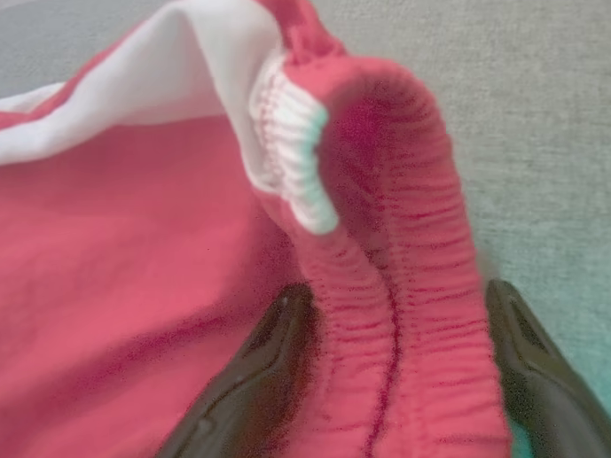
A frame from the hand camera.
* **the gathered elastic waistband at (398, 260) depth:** 9 cm.
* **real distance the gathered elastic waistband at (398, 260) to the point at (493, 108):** 7 cm.
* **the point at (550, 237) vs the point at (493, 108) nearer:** The point at (550, 237).
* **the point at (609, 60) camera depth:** 12 cm.
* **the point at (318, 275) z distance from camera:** 9 cm.
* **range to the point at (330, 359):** 9 cm.
